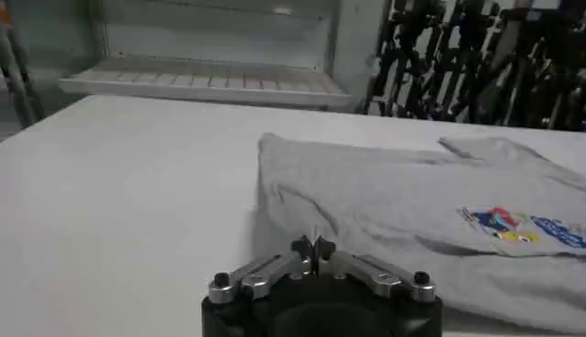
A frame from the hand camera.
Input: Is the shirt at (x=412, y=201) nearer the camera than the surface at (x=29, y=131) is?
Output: Yes.
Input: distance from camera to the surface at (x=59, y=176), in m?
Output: 0.371 m.
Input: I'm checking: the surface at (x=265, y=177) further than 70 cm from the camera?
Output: No.
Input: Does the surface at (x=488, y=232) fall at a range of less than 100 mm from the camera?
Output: No.
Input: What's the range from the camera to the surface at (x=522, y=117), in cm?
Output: 129.4 cm.
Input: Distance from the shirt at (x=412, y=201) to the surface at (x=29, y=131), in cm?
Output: 57.6 cm.
